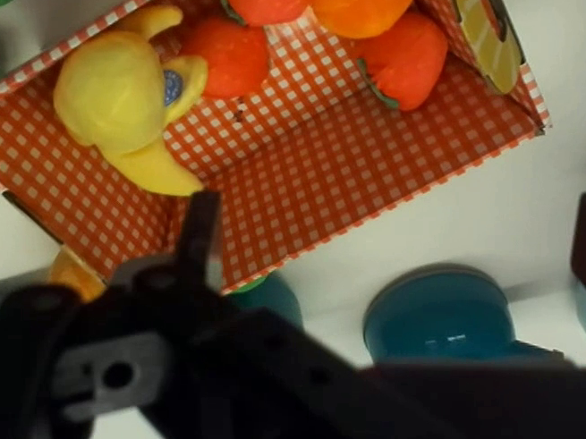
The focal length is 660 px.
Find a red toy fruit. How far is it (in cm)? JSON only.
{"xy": [233, 60], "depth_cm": 36.2}
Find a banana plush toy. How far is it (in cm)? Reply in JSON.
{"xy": [113, 92], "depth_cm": 30.2}
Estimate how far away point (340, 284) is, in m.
0.543
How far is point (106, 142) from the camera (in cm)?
33.2
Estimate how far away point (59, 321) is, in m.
0.103
